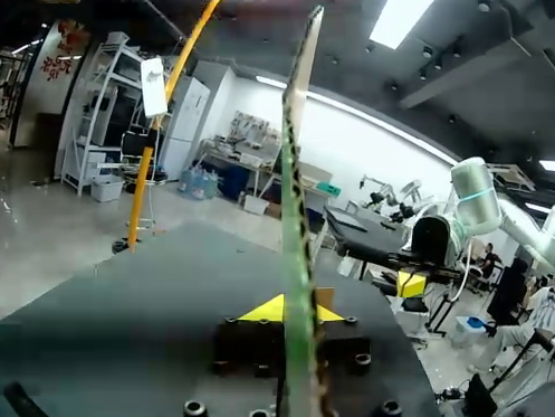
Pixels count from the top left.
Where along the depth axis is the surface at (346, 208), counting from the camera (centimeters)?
454.2 cm.
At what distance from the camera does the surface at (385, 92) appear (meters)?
4.083 m.
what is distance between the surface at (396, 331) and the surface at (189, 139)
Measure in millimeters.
4520 mm.
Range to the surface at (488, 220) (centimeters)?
36.6 cm.
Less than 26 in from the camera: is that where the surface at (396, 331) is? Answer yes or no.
Yes.
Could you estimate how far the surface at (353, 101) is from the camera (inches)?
166.7 in.
